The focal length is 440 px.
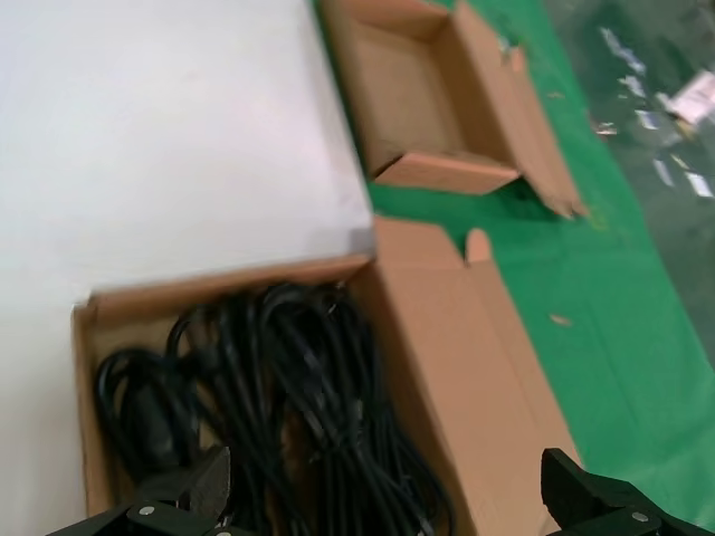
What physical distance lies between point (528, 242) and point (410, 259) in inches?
8.99

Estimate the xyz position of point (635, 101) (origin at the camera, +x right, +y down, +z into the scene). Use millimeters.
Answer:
(1956, -1209, 3077)

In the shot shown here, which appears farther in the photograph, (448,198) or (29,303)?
(448,198)

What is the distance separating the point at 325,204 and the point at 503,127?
0.26m

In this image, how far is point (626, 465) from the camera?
0.47 m

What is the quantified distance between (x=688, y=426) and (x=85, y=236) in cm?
70.0

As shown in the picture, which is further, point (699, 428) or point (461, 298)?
point (699, 428)

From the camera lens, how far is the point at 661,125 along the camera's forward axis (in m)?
3.19

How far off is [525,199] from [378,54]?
0.856 ft

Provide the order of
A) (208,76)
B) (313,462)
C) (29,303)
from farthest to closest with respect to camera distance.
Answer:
(208,76) → (313,462) → (29,303)

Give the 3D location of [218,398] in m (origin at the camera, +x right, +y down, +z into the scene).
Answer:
(-0.084, 0.076, 0.259)

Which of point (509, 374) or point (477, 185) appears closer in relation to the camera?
point (509, 374)

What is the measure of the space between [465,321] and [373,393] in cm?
14.2

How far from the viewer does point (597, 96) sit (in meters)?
2.80

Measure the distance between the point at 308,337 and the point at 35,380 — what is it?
0.501ft

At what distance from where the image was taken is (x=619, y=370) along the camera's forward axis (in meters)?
0.53

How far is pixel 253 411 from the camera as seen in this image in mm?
259

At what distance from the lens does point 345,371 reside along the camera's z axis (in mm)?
292

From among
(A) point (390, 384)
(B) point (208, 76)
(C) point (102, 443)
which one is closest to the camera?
(C) point (102, 443)

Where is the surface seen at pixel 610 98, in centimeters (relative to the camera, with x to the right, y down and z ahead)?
(167.4, -115.1, 289.4)

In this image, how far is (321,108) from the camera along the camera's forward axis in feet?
1.40

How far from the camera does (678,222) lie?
2.79 meters

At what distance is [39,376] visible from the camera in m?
0.23
